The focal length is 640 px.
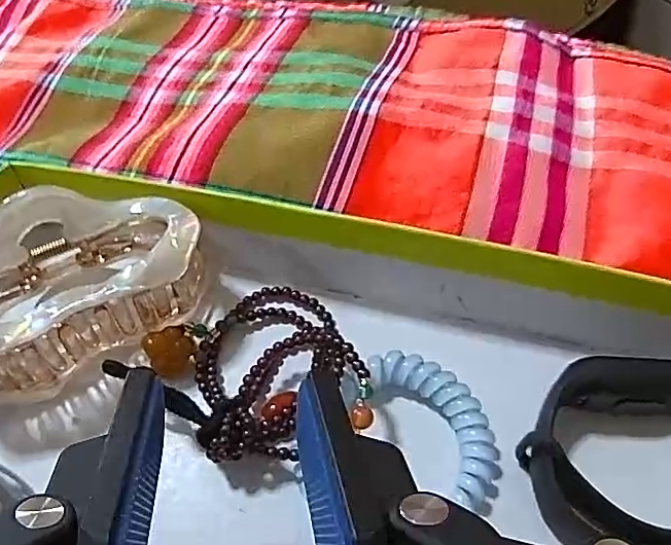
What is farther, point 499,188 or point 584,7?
point 584,7

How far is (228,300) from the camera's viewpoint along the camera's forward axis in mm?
200

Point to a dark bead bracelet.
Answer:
(282, 356)

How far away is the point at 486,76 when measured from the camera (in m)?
0.24

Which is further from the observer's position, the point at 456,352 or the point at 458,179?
the point at 458,179

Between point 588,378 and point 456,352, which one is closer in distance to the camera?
point 588,378

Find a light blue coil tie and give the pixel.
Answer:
(452, 412)

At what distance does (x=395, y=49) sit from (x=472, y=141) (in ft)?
0.23

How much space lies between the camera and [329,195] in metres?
0.22

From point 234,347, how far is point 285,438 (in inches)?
1.48

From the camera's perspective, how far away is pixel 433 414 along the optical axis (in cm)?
17.5

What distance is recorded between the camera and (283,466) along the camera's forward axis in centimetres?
16.8

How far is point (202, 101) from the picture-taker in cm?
25.9

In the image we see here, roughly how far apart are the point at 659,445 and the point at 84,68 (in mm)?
289

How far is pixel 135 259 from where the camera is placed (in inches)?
7.11

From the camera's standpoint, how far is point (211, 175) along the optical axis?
23.0 centimetres

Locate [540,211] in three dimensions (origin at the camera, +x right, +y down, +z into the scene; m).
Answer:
(0.071, -0.020, 0.210)

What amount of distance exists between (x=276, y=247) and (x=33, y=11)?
24.4cm

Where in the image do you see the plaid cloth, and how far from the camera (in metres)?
(539, 119), 0.230 metres

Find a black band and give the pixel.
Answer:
(637,459)

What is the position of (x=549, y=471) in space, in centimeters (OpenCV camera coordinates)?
(5.4, 4.9, 14.7)
